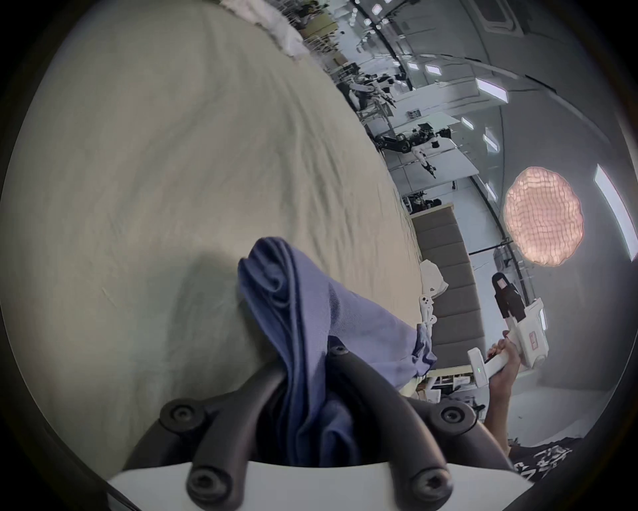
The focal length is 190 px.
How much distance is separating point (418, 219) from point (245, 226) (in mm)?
1453

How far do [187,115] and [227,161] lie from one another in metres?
0.056

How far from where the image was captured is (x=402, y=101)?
3.830m

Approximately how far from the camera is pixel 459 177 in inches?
86.15

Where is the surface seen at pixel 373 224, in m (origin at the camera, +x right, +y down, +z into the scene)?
(0.129, -0.074, 0.427)

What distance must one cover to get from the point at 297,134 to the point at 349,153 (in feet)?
0.803

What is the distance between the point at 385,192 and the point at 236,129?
688 mm

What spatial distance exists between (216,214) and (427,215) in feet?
4.878

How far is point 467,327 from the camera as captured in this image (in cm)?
80.2

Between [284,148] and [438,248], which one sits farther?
[438,248]

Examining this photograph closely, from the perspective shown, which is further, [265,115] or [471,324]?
[471,324]

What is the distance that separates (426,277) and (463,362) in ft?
1.790

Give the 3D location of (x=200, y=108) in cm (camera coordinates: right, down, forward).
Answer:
(-10.1, -12.6, 10.6)

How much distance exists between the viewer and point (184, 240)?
9.2 cm

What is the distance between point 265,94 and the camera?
18.5 centimetres

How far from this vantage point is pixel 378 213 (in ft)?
1.668

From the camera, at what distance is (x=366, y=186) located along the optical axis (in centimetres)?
47.0

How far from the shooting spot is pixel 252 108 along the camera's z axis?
160 mm

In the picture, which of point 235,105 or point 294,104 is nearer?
point 235,105

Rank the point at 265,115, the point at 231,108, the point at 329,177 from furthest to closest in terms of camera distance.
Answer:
the point at 329,177
the point at 265,115
the point at 231,108

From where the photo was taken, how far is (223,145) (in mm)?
125

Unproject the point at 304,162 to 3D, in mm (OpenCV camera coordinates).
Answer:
(-19, -125, 232)

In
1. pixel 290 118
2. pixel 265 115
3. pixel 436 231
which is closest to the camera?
pixel 265 115
